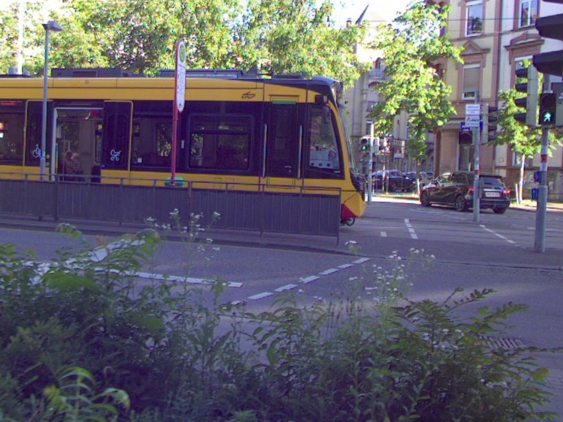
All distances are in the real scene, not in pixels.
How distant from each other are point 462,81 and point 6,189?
32.6 meters

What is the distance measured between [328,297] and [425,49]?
3320cm

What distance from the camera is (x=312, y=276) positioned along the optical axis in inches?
348

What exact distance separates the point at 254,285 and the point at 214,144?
7013mm

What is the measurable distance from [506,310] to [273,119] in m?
9.33

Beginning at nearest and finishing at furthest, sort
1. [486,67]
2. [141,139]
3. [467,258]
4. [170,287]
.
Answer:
[170,287], [467,258], [141,139], [486,67]

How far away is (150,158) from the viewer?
14.5 meters

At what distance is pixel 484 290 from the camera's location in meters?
8.61

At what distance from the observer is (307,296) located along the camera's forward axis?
768 centimetres

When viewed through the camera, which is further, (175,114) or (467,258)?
(175,114)

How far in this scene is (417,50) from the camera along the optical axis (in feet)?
126

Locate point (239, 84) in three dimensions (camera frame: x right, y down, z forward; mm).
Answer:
(-946, -2715, 14146)

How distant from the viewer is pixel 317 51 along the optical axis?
26.2 m

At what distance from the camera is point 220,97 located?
14259mm

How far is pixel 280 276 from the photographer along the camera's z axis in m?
8.65

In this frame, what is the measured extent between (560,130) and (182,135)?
73.5 ft

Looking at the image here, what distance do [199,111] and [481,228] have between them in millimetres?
7255

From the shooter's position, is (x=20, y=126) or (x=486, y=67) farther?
(x=486, y=67)

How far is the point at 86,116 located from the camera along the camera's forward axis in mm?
17064

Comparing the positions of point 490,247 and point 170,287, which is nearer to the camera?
point 170,287

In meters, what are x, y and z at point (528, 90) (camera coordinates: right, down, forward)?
(4.45, -2.14, 12.53)

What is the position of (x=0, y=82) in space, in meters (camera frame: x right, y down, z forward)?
(-6.95, -3.04, 14.90)

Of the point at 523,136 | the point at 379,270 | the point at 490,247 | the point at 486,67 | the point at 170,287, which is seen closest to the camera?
the point at 170,287
